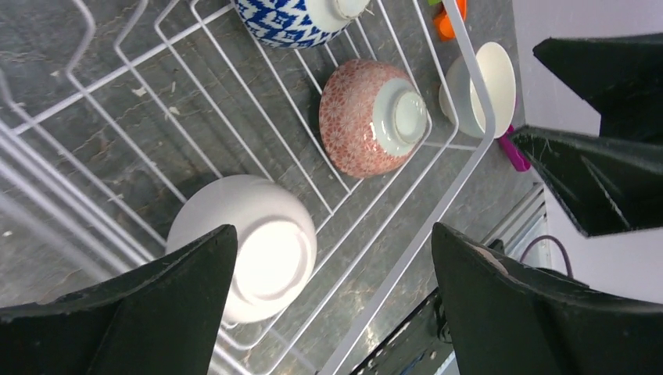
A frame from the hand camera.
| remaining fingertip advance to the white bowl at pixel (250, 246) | 0.03 metres |
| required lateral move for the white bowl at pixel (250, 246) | left |
